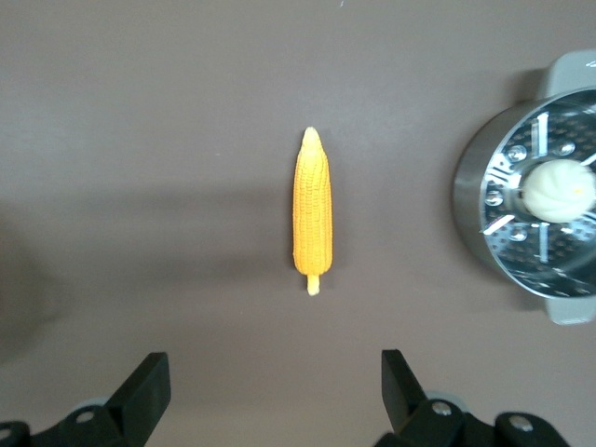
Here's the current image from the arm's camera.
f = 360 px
<question>Lateral offset, tool tip to the corn (inches)? Answer in JSON. Count right as positive.</question>
<answer>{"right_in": 1.1}</answer>
<question>How far to go forward till I'm level with the corn (inches)? Answer in JSON.</question>
<answer>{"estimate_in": 10.0}</answer>
<question>To center the gripper's aim on the corn, which vertical direction in the camera picture? Answer in JSON.</question>
<answer>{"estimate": "up"}</answer>
